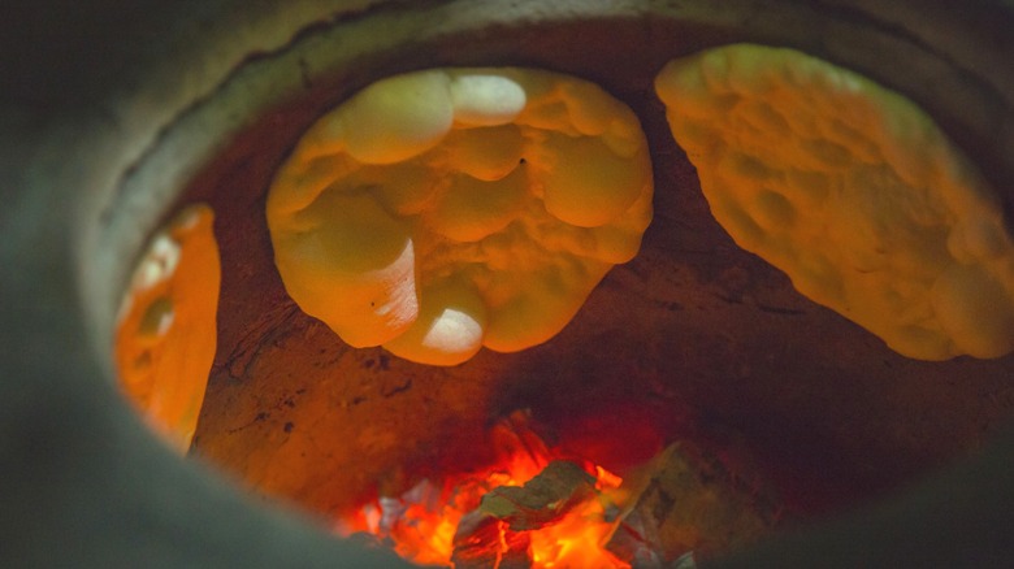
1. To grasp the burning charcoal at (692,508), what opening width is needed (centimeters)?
12.0 cm
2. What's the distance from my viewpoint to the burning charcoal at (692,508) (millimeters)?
1252 mm
